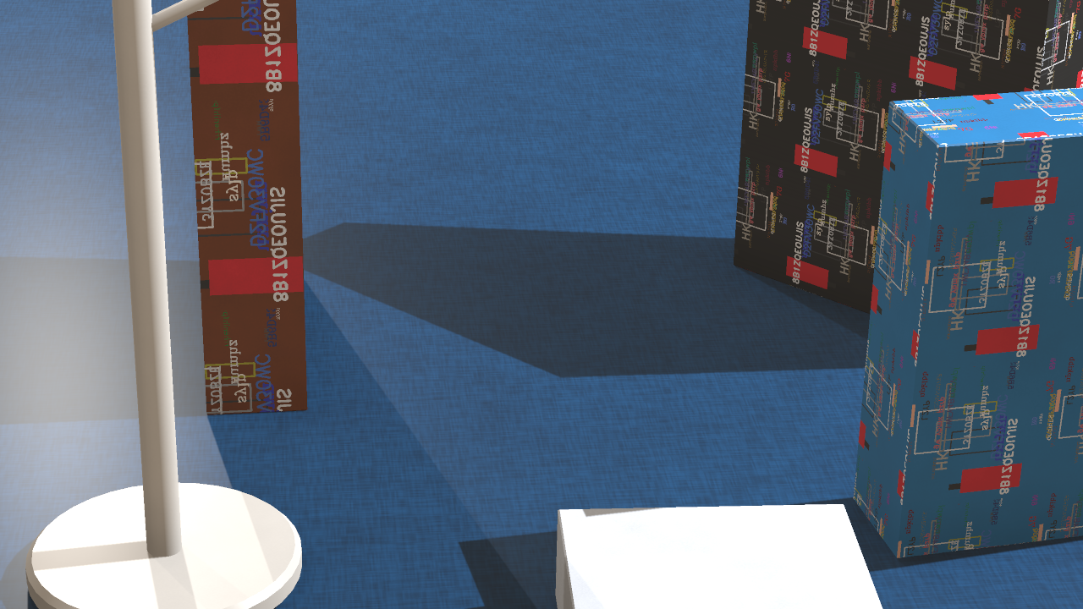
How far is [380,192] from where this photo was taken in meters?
1.514

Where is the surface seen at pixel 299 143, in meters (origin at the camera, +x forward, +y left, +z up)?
(1.169, 0.124, 0.083)

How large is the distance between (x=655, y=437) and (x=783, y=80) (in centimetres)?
25.5

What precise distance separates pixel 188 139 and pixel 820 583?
73.8cm

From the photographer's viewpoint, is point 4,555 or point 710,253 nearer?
point 4,555

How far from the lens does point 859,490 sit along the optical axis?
1.152 metres

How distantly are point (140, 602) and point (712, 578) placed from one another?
0.260 meters

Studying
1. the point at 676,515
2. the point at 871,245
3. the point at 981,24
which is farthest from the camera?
the point at 871,245

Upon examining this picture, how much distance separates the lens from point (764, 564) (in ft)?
3.327

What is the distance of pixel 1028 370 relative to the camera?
1.082 metres

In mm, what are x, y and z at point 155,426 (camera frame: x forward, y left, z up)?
(1043, 177, -56)

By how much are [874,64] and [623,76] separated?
449mm

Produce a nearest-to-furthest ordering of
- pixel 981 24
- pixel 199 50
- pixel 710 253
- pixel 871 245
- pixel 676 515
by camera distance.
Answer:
pixel 676 515 → pixel 199 50 → pixel 981 24 → pixel 871 245 → pixel 710 253

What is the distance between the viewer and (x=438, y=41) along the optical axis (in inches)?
70.55

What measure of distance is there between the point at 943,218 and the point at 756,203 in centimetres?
36.0

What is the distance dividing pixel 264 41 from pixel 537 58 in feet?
2.084

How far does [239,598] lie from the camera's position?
3.420 feet

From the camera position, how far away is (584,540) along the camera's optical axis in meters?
1.030

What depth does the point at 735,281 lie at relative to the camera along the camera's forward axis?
1398mm

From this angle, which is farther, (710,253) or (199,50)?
(710,253)

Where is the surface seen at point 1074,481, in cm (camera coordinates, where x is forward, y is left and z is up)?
(111.7, -26.1, -8.7)

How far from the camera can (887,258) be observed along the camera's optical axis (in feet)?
3.567
